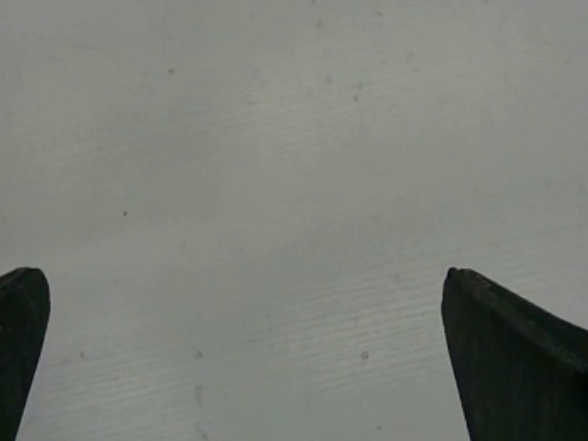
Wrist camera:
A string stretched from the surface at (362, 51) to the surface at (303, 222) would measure 0.10 m.
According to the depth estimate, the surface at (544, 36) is 0.38 m from the camera.
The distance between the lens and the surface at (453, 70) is 0.37 m.
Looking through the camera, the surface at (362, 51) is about 0.36 m away.
